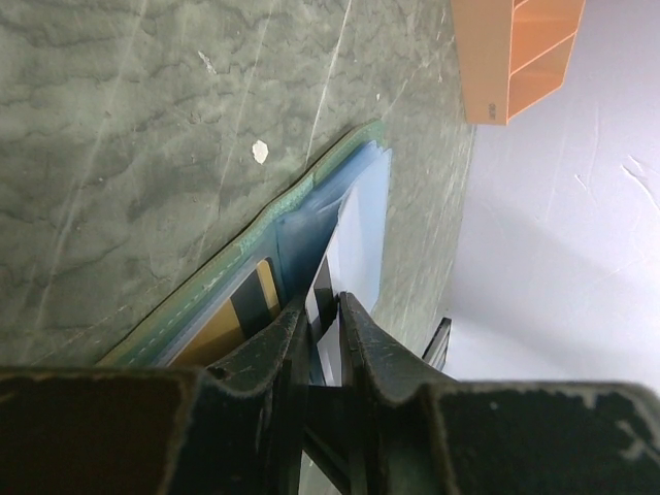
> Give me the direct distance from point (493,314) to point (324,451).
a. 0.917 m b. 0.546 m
b
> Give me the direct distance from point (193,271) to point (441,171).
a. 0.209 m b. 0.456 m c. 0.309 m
c
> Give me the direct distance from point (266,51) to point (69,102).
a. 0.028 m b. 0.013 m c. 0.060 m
c
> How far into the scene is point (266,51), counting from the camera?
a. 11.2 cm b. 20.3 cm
a
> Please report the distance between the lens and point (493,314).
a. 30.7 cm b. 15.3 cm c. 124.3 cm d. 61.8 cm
d
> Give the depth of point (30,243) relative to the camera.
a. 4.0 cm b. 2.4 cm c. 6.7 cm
c
